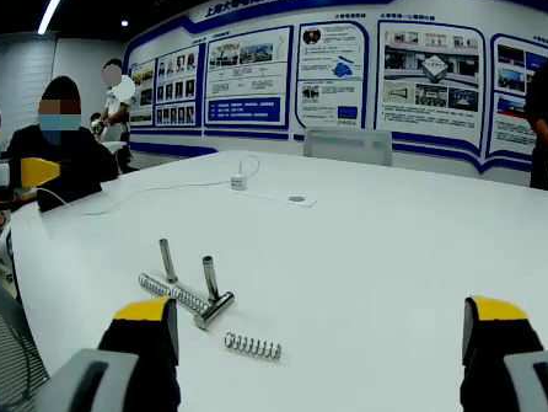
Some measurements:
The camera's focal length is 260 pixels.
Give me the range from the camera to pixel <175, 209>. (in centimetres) About 56.1 cm.
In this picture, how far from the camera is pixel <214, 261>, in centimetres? It's roughly 37.0 cm from the lens.
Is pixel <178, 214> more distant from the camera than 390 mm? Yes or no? yes
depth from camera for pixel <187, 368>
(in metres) I'd estimate 0.192 m.
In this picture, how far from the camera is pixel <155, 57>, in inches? Pixel <155, 57> sits about 128.2 in away.
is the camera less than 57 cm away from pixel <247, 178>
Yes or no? no
